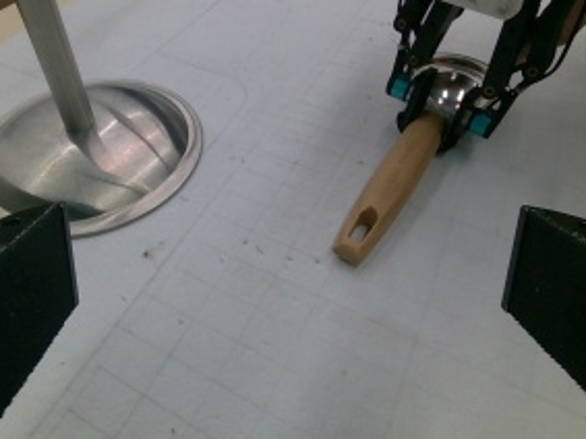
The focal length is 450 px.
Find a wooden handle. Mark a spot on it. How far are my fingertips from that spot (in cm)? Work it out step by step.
Where the fingertips would meet: at (285, 222), depth ≈ 11.2 cm
Wooden handle: at (398, 174), depth ≈ 25.3 cm
Forward = object depth - fingertip depth = 25.3 - 11.2 = 14.1 cm
Right of the fingertips ≈ 7.8 cm
Down from the fingertips ≈ -1.8 cm
Distance = √(forward² + right² + down²) = √(14.1² + 7.8² + (-1.8)²) = 16.2 cm
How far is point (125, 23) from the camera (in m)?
0.42
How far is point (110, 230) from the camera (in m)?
0.25
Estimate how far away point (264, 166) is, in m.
0.29
